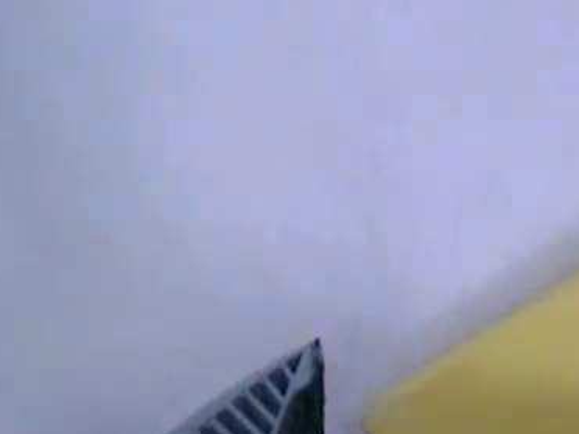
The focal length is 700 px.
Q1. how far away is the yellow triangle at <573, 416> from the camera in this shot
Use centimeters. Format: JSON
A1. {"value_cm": 11.3}

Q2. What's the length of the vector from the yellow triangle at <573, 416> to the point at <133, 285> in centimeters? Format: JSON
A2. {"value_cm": 8.6}

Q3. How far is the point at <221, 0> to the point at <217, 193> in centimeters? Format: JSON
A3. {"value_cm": 3.5}

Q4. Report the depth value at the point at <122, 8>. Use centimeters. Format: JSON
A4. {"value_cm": 13.5}

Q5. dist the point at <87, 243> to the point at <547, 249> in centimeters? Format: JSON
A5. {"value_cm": 8.8}

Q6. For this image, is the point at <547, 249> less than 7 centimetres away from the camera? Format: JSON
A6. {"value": false}

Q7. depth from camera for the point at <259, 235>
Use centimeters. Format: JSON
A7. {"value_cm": 13.4}

